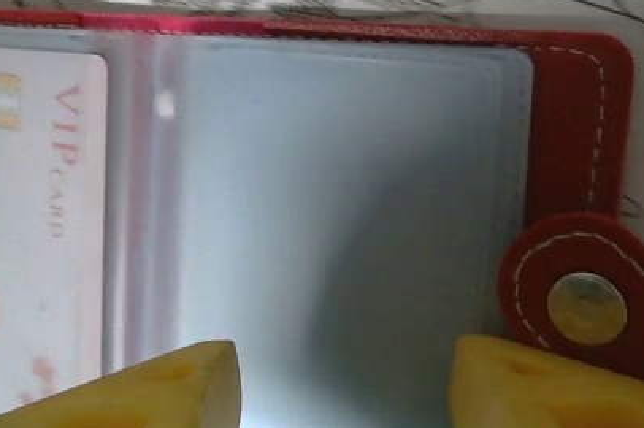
Prompt: Would the card seen at x=11, y=122 have to move rightward in the picture to reach its centre?
Response: Yes

Prompt: To approach the card seen at x=11, y=122 from the side facing the wallet, do I come in from the left or right, in the camera view?
Response: Right

